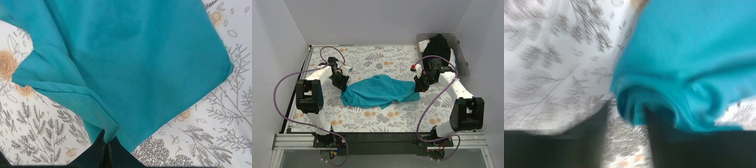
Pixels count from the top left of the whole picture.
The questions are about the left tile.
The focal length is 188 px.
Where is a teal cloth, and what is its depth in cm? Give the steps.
Pixel: (123, 55)
Edges: (15, 72), (231, 72)
Span in the image = 231 − 15 = 216 px
True span ≈ 26.7 cm
Depth = focal length × true span ÷ span in the image = 188 × 26.7 ÷ 216 = 23.2 cm
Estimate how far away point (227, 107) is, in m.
0.213
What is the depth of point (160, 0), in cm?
20.2
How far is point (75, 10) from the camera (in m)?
0.227
